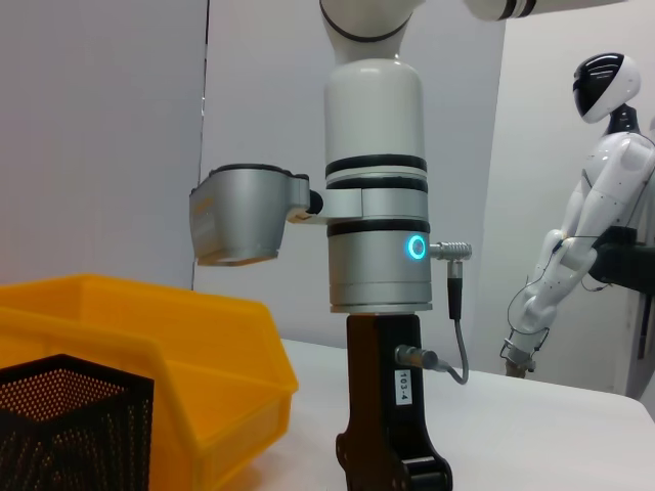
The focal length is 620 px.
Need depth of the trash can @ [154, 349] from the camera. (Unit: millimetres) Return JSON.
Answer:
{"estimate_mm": 370}
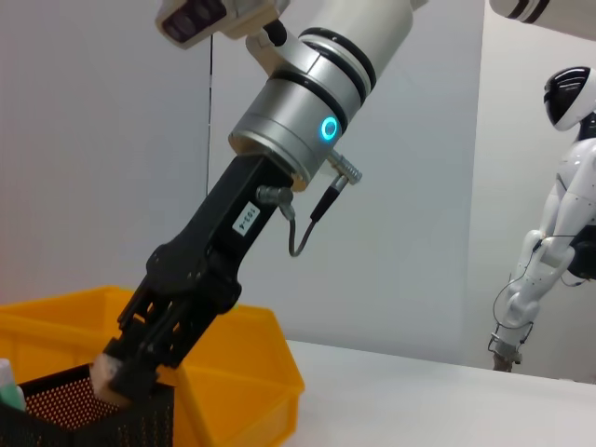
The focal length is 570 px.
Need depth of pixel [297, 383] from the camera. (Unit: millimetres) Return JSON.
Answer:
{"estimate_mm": 480}
